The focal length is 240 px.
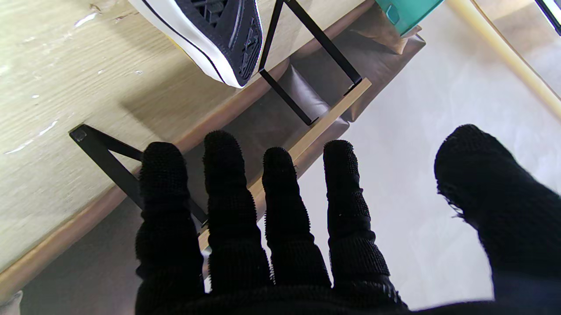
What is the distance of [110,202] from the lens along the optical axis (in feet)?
1.296

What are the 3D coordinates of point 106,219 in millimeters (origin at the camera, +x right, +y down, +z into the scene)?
(-295, 105, 390)

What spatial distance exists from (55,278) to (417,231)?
25.63 inches

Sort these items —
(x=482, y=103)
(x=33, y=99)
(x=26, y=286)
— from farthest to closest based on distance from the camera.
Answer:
1. (x=482, y=103)
2. (x=26, y=286)
3. (x=33, y=99)

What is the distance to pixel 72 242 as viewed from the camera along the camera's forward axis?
374mm

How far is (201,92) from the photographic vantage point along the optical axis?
37.0 centimetres

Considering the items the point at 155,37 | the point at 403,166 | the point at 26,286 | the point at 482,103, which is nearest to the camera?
the point at 155,37

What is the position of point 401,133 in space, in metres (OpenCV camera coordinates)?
(0.275, -0.052, 0.574)

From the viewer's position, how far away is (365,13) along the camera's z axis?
649 millimetres

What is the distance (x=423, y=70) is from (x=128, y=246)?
0.773 meters

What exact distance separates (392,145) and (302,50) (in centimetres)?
31.0

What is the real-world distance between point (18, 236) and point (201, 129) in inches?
11.32

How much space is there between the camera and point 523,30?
803 mm

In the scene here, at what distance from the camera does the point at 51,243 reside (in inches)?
14.28

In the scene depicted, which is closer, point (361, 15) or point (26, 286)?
point (26, 286)

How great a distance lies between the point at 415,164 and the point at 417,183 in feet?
0.149

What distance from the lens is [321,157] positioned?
52.6 centimetres

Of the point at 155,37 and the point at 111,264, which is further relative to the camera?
the point at 111,264

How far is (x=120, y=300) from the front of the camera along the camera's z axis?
1.191ft

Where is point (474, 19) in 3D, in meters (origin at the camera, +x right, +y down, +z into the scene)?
(0.601, -0.435, 0.753)

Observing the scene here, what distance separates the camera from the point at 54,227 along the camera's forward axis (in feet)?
1.157

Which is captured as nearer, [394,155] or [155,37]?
[155,37]

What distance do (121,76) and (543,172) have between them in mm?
966
